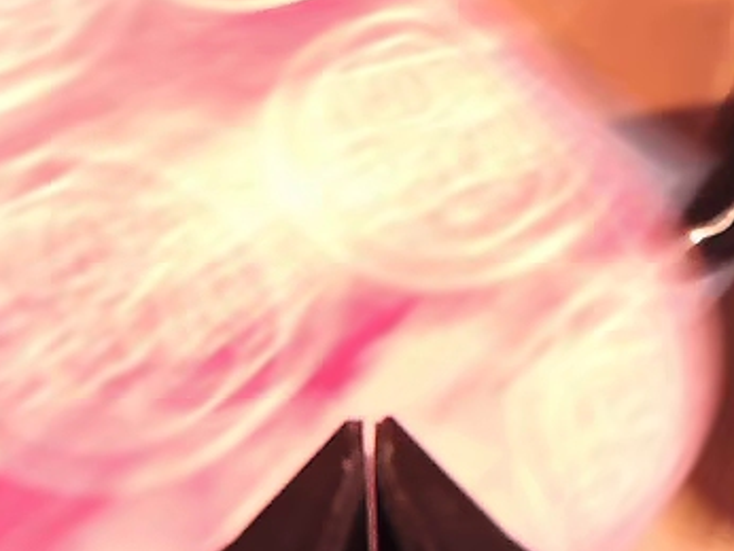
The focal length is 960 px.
(1) please estimate depth for the point at (315, 380)
Measure in centimetres. Number only.
Solution: 21.6
(2) Compute the depth of the point at (276, 181) in camera coordinates. Measure in centimetres. Number only.
Solution: 24.6
(3) Is the point at (385, 291) more than 60 cm from where the picture was taken? Return a boolean.
Solution: False
(4) Need depth of the point at (213, 236) from the camera. Measure in centimetres. Number only.
Solution: 23.5
(5) i need the depth for the point at (344, 291)
Measure in centimetres. Number only.
Solution: 22.9
